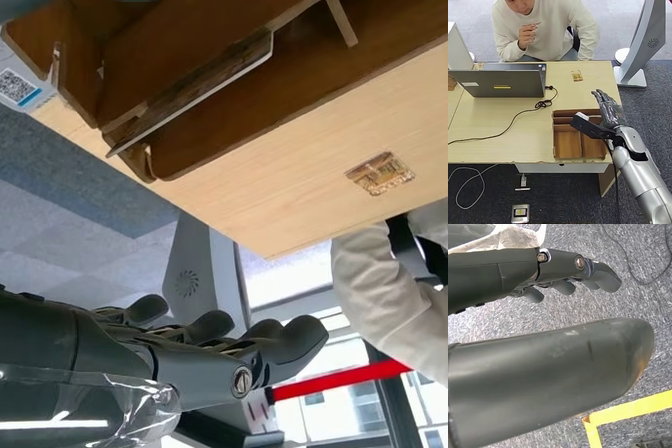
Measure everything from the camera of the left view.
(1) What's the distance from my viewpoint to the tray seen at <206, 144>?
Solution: 17.8 cm
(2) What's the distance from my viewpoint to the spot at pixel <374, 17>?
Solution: 15.4 cm
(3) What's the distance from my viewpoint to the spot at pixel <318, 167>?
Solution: 45.5 cm
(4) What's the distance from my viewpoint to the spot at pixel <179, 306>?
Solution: 135.1 cm
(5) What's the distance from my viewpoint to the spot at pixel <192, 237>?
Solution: 142.0 cm
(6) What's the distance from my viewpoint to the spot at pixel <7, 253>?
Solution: 222.7 cm
